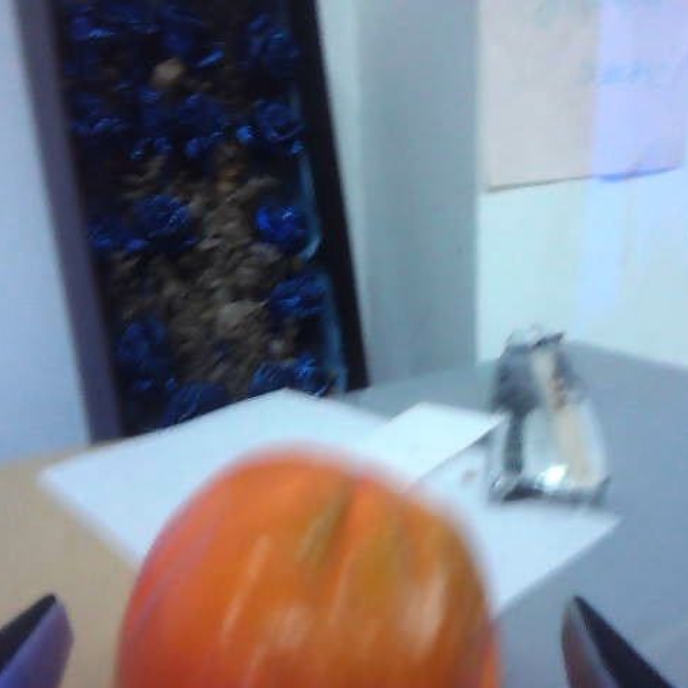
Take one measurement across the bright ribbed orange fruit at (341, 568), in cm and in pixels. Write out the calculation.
Real size ≈ 6.5 cm
Opposite edges: (142, 568), (475, 568)
Size in pixels = 475 − 142 = 333 px
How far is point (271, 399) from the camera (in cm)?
39.2
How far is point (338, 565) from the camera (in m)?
0.11
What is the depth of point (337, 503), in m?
0.12
